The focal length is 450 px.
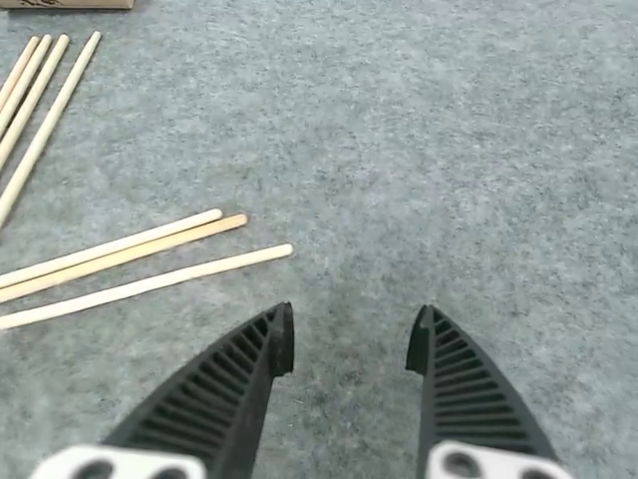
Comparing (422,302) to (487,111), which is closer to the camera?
(422,302)

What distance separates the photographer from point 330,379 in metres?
0.175

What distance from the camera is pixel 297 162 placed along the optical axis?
0.231m

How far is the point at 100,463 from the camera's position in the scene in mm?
72

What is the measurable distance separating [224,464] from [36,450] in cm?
11.9

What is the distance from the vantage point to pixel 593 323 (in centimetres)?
19.2

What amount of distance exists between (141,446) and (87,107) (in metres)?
0.219

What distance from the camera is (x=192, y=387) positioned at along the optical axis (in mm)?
95

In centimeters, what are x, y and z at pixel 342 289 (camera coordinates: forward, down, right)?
(19.5, 2.3, 1.2)

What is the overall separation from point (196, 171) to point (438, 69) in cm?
15.8

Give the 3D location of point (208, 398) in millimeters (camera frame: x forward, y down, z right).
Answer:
(93, 33, -22)

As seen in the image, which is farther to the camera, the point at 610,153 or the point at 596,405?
the point at 610,153

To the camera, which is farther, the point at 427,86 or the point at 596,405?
the point at 427,86

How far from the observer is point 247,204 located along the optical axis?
21.6 cm

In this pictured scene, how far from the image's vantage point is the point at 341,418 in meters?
0.168

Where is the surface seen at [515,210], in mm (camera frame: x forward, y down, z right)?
(222, -12, 98)

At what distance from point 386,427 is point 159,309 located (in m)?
0.100

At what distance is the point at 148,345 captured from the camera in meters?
0.178

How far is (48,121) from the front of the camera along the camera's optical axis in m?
0.235

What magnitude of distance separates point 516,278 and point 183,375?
15.8 centimetres

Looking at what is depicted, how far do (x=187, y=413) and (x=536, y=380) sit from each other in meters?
0.145
